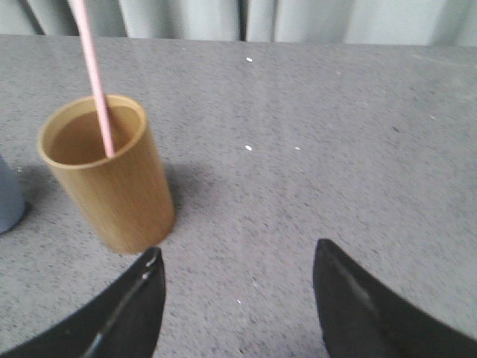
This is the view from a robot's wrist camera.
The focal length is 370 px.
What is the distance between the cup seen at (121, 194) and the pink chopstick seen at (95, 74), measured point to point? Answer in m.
0.097

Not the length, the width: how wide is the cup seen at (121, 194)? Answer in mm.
74

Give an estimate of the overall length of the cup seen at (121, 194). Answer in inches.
5.8

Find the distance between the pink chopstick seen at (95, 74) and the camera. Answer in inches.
11.4

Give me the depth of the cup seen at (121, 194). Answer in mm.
282

